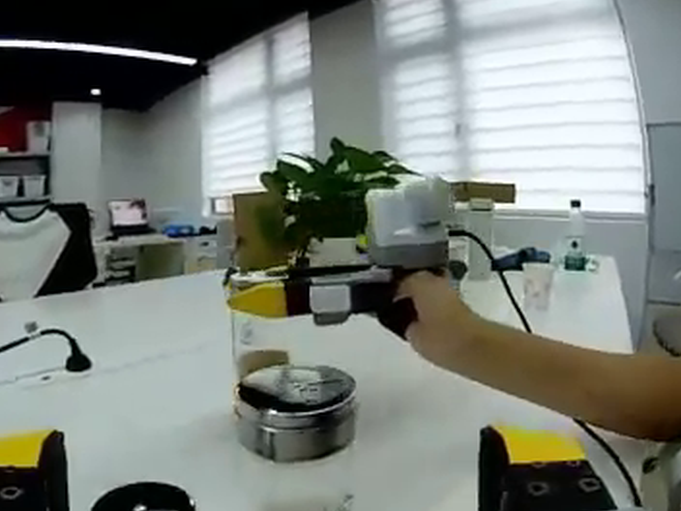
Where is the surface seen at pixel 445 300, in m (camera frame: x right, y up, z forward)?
(0.084, -0.035, 0.315)

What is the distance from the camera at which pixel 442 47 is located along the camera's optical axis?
2.380m

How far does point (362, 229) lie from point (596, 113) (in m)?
1.800

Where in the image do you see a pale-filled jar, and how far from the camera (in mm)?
(298, 480), 149 mm

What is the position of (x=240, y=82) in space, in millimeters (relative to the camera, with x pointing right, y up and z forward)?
(-939, 1718, 3689)

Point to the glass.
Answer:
[262,347]

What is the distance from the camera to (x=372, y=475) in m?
0.281

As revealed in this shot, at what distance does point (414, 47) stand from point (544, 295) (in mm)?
2292

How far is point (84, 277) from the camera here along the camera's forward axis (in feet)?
3.192

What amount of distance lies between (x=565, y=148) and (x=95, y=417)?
2.390m

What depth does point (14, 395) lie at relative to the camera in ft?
1.101

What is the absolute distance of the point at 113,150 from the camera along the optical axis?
4.693 m

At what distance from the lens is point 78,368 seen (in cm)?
42.9

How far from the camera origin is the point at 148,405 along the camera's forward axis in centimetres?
37.3

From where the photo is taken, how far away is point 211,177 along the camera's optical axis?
4103mm

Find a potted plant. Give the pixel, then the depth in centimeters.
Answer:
[325,192], 93.8 centimeters

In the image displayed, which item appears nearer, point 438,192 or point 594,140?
point 438,192

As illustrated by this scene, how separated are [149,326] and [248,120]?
3.356 metres

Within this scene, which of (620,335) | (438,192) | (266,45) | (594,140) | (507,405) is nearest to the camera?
(438,192)

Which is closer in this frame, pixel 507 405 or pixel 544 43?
pixel 507 405
